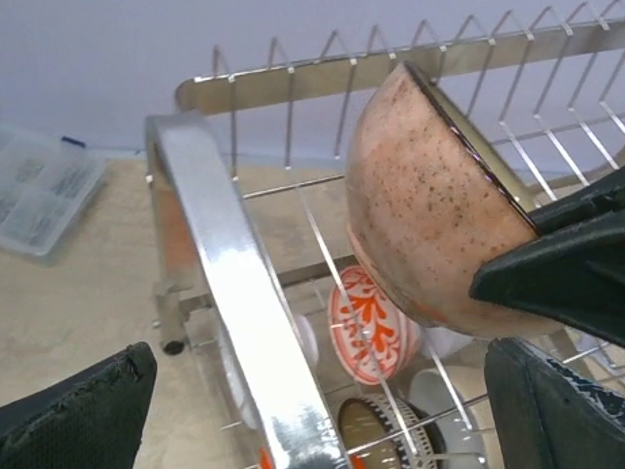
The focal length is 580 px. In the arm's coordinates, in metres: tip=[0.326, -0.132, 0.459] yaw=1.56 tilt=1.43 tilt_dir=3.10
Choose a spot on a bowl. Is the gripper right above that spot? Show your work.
Bowl: pixel (438, 195)
Where the gripper would land: (312, 394)
Gap right in the image ≈ 0.036 m
Gap up in the image ≈ 0.062 m
Image right, in the arm's axes = (cos(yaw), sin(yaw)) = (cos(1.56), sin(1.56)) = (0.011, 1.000)
Image up, in the arm's axes = (-sin(yaw), cos(yaw)) = (-1.000, 0.011)
Move = gap right × image right + gap up × image up = 0.036 × (0.011, 1.000) + 0.062 × (-1.000, 0.011) = (-0.062, 0.037) m
New position = tip + move = (0.326, -0.132) + (-0.062, 0.037) = (0.264, -0.095) m
Distance to move = √((-0.062)² + 0.037²) = 0.072 m
Lined up (within 0.02 m)? 0.072 ≥ 0.02, so no
